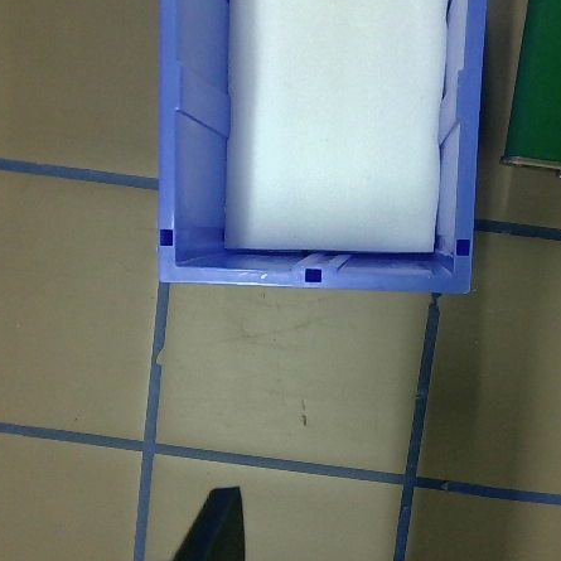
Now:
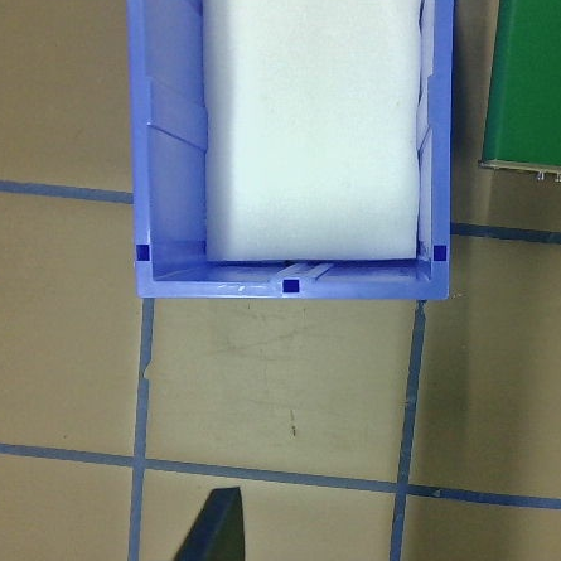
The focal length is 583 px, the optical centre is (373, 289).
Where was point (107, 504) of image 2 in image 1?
[116, 488]
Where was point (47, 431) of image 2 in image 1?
[58, 413]
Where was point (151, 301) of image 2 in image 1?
[167, 287]
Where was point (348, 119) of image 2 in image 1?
[371, 111]
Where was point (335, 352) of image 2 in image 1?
[349, 343]
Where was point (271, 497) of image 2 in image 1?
[280, 485]
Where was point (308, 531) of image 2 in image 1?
[315, 520]
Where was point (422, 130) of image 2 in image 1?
[448, 125]
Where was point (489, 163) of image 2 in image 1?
[512, 159]
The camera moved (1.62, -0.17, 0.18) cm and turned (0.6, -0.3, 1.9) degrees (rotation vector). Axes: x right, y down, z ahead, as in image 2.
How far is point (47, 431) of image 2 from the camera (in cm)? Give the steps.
In image 1: (58, 413)
Lens distortion: small
Without the rotation = (58, 413) rotated by (-0.6, 0.3, -1.9) degrees = (66, 429)
Disparity in x = 66 − 47 = 19 px
Pixels from centre = 66 − 373 = -307 px
Depth = (focal length × move right − pixels from centre × move ahead) ÷ disparity = (583 × 1.62 − (-307) × 0.18) ÷ 19 = (944.46 − (-55.26)) ÷ 19 = 999.72 ÷ 19 = 52.6 cm
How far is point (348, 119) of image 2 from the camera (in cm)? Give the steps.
In image 1: (371, 111)
Lens distortion: small
Without the rotation = (371, 111) rotated by (-0.6, 0.3, -1.9) degrees = (368, 118)
Disparity in x = 368 − 348 = 20 px
Pixels from centre = 368 − 373 = -5 px
Depth = (focal length × move right − pixels from centre × move ahead) ÷ disparity = (583 × 1.62 − (-5) × 0.18) ÷ 20 = (944.46 − (-0.9)) ÷ 20 = 945.36 ÷ 20 = 47.3 cm
